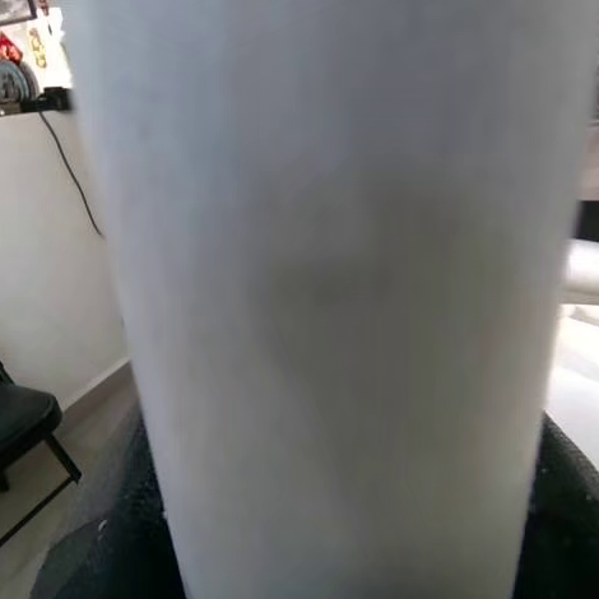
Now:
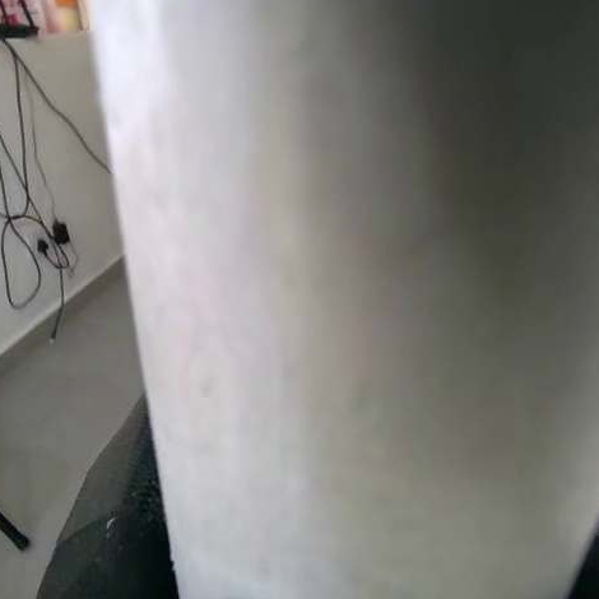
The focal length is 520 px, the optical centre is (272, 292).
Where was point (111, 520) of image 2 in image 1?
on the gripper
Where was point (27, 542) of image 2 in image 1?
hidden
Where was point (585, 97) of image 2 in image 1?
out of view
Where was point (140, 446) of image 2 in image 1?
on the gripper
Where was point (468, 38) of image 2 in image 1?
out of view
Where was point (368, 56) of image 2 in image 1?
out of view
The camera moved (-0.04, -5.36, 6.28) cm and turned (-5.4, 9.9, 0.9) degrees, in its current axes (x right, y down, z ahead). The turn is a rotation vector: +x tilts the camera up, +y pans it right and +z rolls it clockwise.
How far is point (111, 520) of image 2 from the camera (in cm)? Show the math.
In image 1: it moves with the camera, so can't triangulate
Estimated depth: about 6.3 cm
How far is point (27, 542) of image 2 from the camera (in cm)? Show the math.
In image 1: hidden, so can't triangulate
Estimated depth: about 92.4 cm
